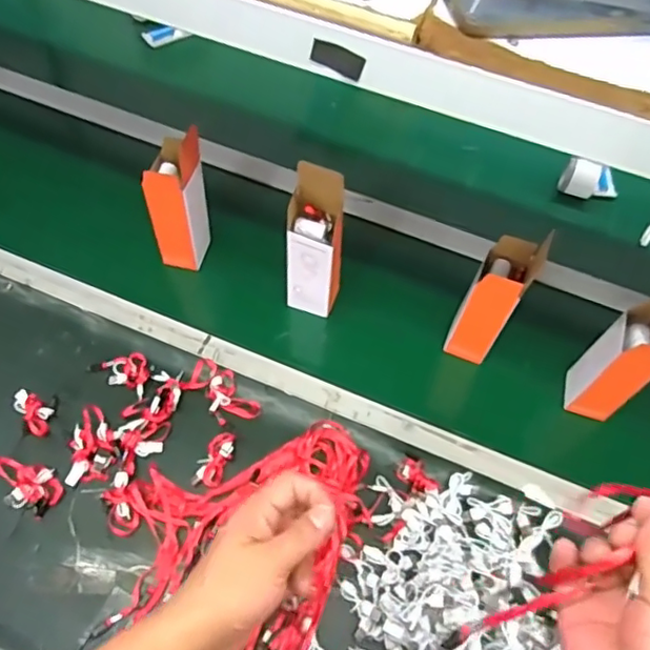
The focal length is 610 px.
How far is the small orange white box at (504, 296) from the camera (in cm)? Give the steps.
Endpoints: (553, 230), (475, 364)
Real size ≈ 20.9 cm
Size in pixels = √((553 - 475)² + (364 - 230)²) = 155 px
Distance from the camera = focal length · real size / size in pixels = 610 · 20.9 / 155 = 82.3 cm
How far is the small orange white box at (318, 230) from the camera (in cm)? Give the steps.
Endpoints: (317, 165), (310, 314)
Real size ≈ 20.1 cm
Size in pixels = √((317 - 310)² + (314 - 165)²) = 149 px
Distance from the camera = focal length · real size / size in pixels = 610 · 20.1 / 149 = 82.3 cm
